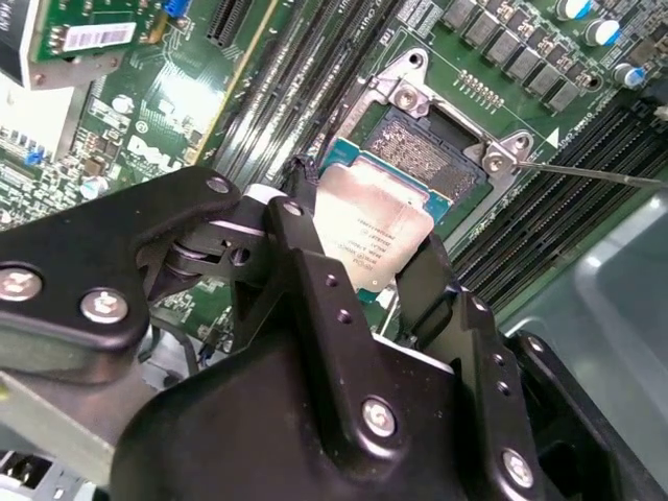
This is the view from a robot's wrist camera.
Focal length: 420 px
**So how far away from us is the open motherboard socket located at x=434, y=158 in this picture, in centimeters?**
I'd say 17.6 cm.

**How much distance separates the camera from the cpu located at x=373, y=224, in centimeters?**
Estimated at 14.7 cm.

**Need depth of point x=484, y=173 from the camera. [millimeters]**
177 mm, roughly.

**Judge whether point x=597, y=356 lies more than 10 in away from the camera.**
No

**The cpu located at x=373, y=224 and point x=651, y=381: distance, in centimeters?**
~11.2 cm

